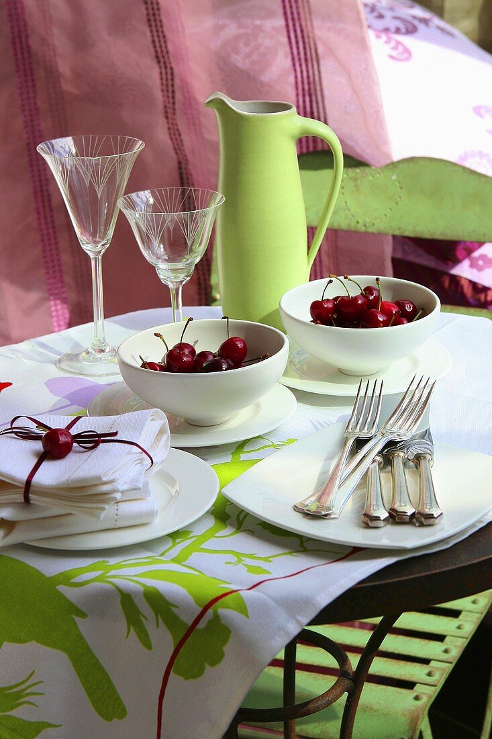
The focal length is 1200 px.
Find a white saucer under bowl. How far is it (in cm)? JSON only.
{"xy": [204, 434], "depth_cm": 96.1}
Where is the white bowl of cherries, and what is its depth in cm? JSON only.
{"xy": [204, 367], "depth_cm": 95.3}
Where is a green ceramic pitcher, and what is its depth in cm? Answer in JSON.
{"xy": [264, 205], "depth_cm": 113.3}
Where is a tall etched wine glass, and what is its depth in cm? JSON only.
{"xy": [92, 222], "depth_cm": 112.6}
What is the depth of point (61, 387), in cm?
109.3
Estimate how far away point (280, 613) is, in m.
0.781
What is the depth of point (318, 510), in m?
0.833
